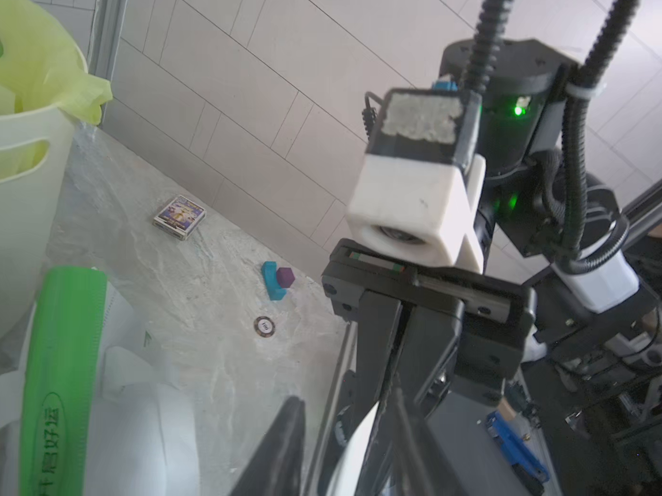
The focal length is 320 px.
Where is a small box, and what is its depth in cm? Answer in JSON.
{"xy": [183, 212], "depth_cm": 62.6}
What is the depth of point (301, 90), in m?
0.619
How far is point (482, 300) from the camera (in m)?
0.157
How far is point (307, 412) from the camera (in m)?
0.510
